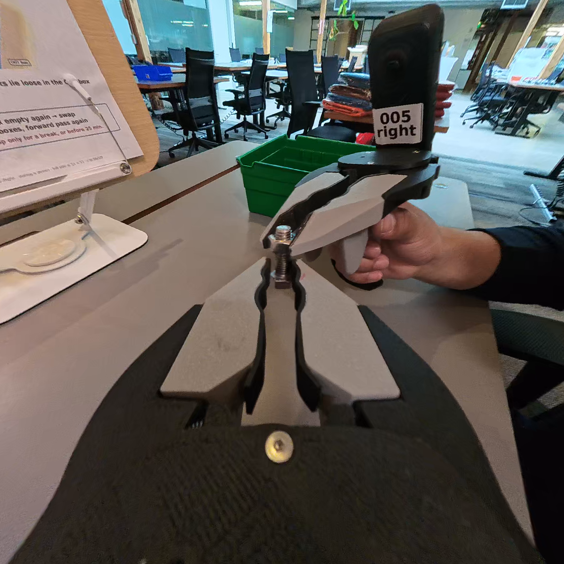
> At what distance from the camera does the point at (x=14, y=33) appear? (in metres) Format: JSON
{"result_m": 0.216}
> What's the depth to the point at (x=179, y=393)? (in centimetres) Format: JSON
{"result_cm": 6.4}
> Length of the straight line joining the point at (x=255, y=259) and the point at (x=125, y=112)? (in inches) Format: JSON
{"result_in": 9.7}
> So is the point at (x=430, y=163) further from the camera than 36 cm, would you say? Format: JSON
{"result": false}
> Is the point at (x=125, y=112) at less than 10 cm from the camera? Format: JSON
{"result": false}
